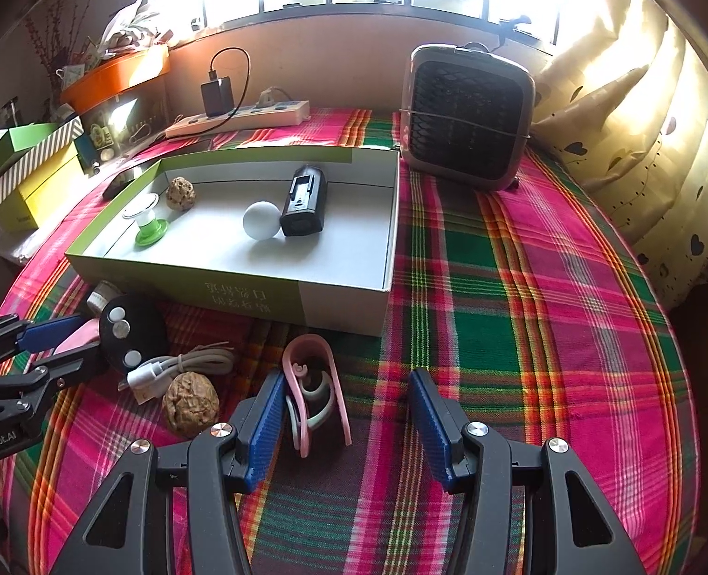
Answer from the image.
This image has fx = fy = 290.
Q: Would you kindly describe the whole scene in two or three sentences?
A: A table covered with a bright pink and green plaid cloth holds an open, shallow box with a white interior, containing a white ball, a small black device, a walnut-like object and a green and white item. In front of the box are dark gripper jaws with blue pads, along with a pink looped object, a bundled white cable and another walnut-like object. Behind it are a grey heater-like appliance, a power strip with a black adapter, and a pale curtain with dark heart shapes by a window.
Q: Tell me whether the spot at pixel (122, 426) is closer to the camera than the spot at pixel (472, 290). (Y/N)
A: Y
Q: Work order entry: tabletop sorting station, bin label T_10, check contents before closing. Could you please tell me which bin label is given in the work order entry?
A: Bin label T_10
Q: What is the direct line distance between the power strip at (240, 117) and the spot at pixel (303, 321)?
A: The direct distance between the power strip at (240, 117) and the spot at pixel (303, 321) works out to 38.7 cm.
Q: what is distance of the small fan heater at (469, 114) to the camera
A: The small fan heater at (469, 114) appears at a camera distance of 19.5 cm.
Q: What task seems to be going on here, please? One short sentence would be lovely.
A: A robot seems to be sorting small objects between the table and an open box.
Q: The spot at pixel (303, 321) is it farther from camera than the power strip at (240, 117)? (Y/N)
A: N
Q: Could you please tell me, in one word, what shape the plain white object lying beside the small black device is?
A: Sphere
